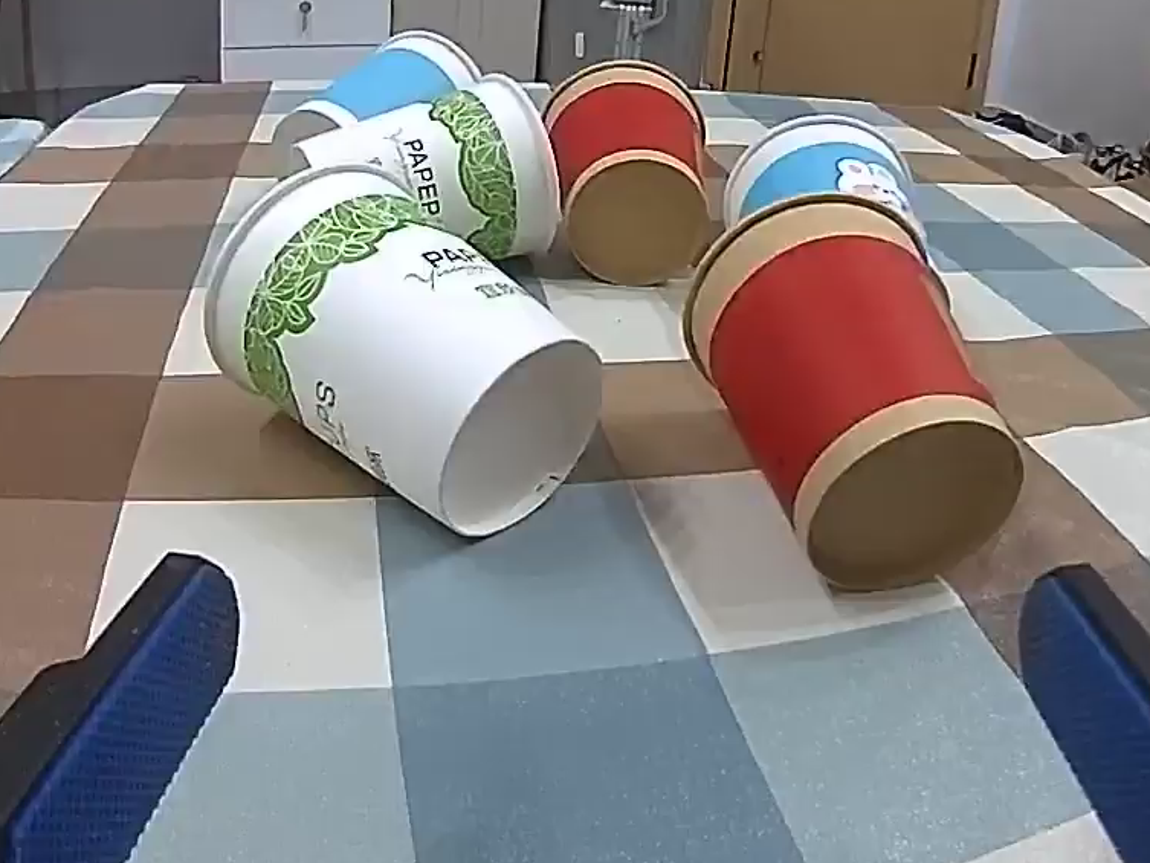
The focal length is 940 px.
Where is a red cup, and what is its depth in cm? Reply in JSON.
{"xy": [843, 388], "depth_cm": 23.6}
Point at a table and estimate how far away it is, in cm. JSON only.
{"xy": [591, 801], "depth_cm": 18.7}
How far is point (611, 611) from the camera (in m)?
0.24
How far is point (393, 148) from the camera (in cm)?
36.1
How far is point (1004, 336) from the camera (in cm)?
41.2
